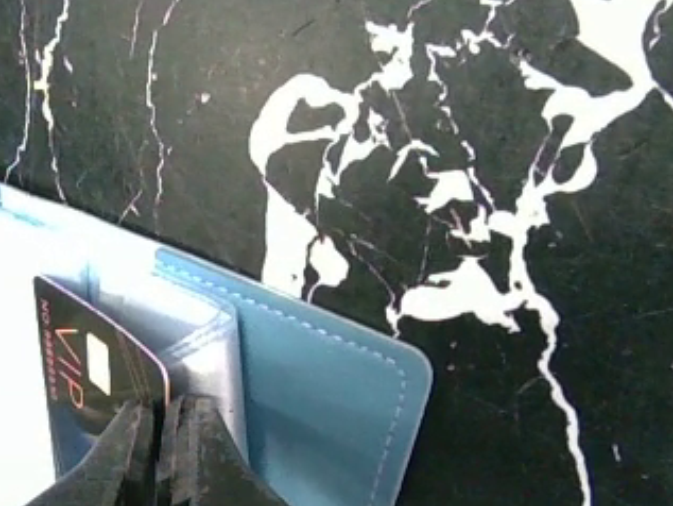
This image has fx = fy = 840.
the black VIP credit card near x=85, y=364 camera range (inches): 6.6
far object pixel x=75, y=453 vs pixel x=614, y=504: pixel x=75, y=453
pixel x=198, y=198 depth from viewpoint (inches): 6.1
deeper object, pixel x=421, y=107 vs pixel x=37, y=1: pixel x=37, y=1
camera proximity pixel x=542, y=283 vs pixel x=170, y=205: pixel x=542, y=283
